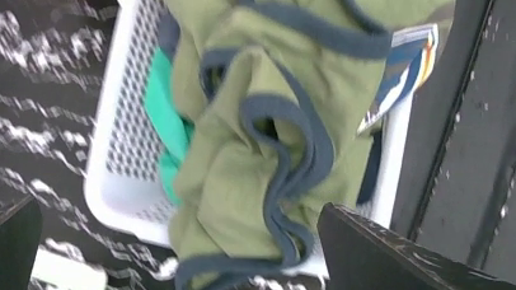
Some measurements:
In the picture, would the green garment at (277,73) be moved right or left to get to the basket at (125,196)?
=> left
depth check: moving the green garment at (277,73) to the basket at (125,196), does it go closer to the camera or farther from it?
=> farther
Toward the green garment at (277,73), does the basket at (125,196) need to move up or down in the image?
=> up
